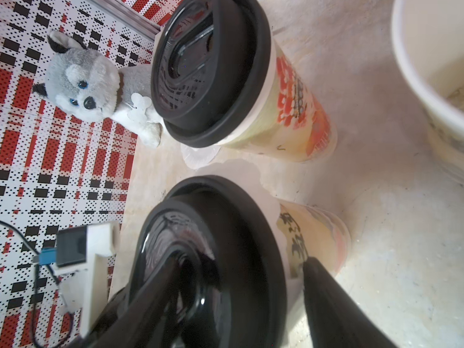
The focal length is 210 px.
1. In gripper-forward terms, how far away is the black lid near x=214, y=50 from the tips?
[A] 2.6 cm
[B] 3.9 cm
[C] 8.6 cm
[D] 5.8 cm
B
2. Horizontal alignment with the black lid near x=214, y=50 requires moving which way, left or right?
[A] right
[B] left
B
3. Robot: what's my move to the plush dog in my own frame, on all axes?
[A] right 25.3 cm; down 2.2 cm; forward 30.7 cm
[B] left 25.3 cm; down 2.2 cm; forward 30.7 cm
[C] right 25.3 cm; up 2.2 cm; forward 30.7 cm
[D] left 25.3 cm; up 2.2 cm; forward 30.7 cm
D
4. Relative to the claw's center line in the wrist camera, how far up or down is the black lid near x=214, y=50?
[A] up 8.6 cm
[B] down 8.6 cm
A
